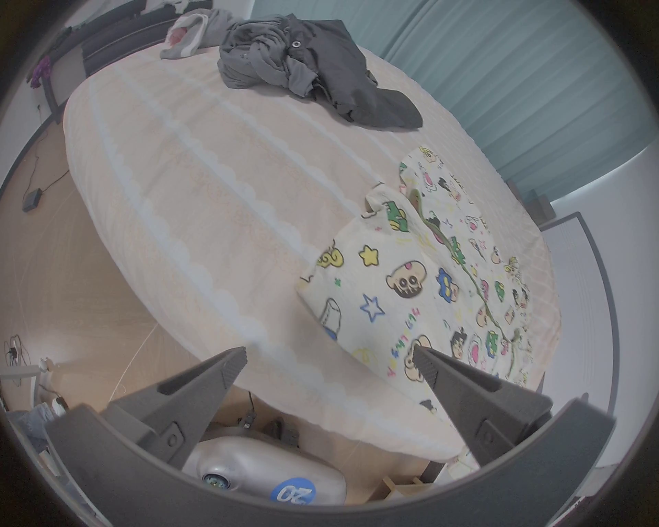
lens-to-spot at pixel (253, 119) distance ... 176 mm
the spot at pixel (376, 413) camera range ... 140 mm
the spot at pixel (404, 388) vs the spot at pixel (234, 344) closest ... the spot at pixel (234, 344)
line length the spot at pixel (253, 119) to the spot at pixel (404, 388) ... 358 mm
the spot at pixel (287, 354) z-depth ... 128 mm
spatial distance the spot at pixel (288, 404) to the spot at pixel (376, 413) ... 86 mm
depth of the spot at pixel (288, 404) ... 133 mm
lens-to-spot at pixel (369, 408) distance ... 139 mm
